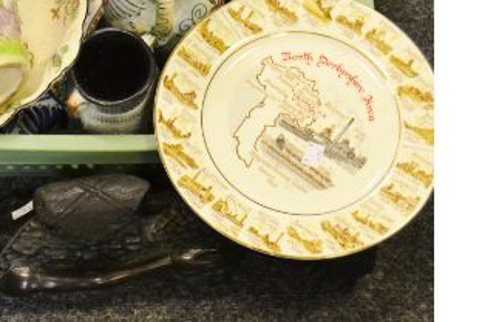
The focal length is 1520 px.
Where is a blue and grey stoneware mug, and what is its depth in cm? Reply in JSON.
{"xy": [113, 82], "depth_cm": 154.0}
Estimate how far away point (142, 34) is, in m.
1.537
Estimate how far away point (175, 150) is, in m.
1.499
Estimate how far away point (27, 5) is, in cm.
156.6
